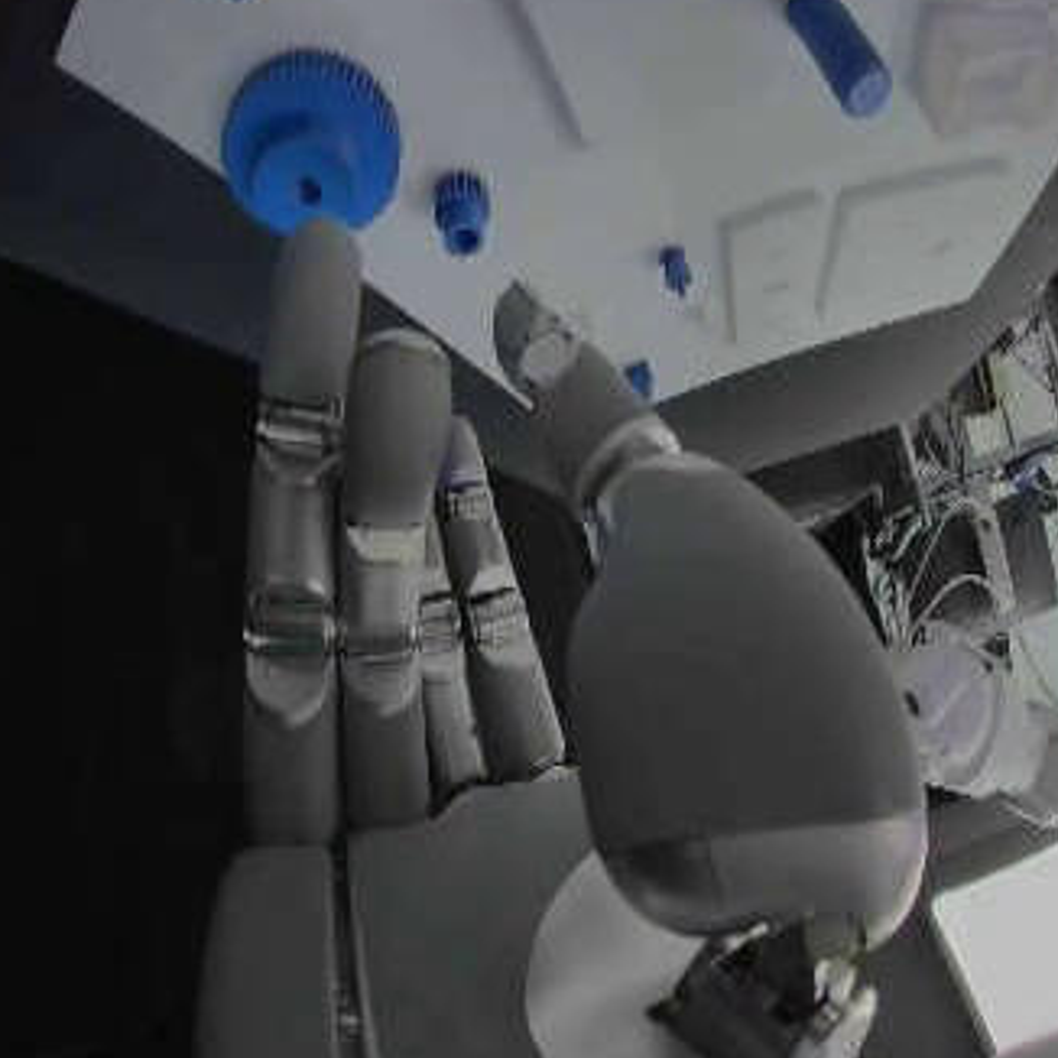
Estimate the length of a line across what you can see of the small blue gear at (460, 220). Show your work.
Real size ≈ 2.7 cm
Endpoints: (460, 170), (460, 254)
Size in the image = 254 - 170 = 84 px
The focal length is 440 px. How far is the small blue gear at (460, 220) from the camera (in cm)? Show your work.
Depth = focal length * real size / size in the image = 440 * 2.7 / 84 = 14.1 cm
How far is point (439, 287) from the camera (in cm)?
19.6
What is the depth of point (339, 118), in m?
0.098
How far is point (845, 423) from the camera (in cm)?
53.0
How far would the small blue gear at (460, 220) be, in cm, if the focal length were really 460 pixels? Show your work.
Depth = focal length * real size / size in the image = 460 * 2.7 / 84 = 14.8 cm
